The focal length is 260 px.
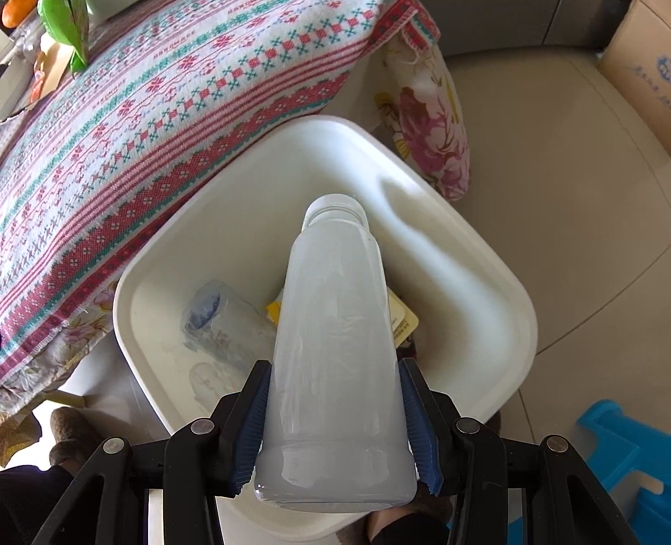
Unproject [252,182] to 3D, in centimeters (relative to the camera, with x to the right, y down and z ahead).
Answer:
(-5.6, -6.6, 18.4)

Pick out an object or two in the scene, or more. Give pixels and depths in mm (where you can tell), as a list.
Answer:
- blue stool [621,457]
- cloudy white plastic bottle [336,352]: 104 mm
- white bin [474,247]
- clear cup [218,323]

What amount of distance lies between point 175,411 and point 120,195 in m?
0.14

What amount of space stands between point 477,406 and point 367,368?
0.09 meters

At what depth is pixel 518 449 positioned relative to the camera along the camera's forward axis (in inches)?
2.40

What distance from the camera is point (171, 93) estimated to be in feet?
0.44

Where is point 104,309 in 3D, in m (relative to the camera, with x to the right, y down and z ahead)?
(-0.188, 0.025, 0.179)

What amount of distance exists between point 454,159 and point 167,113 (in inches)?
10.15

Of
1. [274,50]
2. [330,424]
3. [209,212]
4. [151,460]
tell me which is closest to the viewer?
[151,460]

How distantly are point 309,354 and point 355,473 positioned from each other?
0.155 feet

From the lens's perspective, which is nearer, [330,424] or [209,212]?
[330,424]

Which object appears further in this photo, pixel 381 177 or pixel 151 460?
pixel 381 177

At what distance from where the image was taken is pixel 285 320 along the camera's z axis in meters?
0.12

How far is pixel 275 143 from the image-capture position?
17.0cm

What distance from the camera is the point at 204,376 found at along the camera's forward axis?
20.2 cm

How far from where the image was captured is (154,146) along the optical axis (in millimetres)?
132

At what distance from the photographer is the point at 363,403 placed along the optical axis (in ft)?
0.30

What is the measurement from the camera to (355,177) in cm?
20.2
